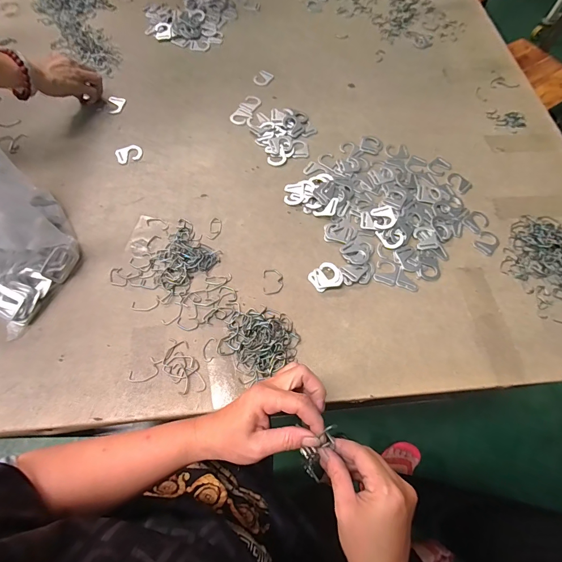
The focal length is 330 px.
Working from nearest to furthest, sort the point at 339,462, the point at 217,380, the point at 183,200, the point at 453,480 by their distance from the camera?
the point at 339,462
the point at 217,380
the point at 183,200
the point at 453,480

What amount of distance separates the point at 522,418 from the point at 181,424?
1337 mm

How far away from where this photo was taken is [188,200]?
568mm

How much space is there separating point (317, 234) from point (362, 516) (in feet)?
1.274

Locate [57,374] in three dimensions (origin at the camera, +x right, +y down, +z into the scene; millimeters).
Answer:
(-298, 125, 437)

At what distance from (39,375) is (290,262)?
378mm

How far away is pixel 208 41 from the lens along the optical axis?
0.771m

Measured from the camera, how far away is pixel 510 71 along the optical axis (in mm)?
760

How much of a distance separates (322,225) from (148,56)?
590mm

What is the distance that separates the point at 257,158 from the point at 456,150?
0.397 m

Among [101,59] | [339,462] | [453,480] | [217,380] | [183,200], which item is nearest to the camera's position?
[339,462]

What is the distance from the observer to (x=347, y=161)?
2.027 ft

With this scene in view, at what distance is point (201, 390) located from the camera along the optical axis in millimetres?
434

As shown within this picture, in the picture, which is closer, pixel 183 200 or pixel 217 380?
pixel 217 380

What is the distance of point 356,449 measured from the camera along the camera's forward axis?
300 mm

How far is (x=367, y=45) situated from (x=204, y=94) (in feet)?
1.384

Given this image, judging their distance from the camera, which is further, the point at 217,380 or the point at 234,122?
the point at 234,122

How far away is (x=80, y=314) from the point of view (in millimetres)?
473

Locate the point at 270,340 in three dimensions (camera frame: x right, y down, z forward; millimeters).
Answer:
(-15, 82, 455)

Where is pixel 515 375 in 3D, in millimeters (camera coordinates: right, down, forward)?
(333, 135, 465)

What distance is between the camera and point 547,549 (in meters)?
0.398

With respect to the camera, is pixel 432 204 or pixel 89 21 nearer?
pixel 432 204

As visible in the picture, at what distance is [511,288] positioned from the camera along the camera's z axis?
51.9 centimetres
